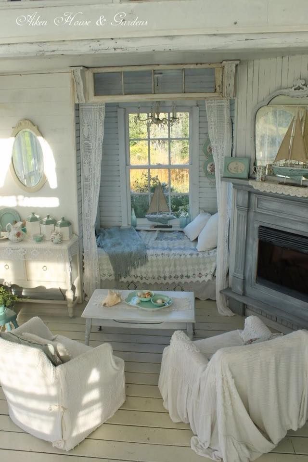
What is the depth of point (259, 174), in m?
4.465
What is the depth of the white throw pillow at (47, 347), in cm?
333.8
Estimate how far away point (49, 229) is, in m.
5.230
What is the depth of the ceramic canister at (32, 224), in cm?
530.5
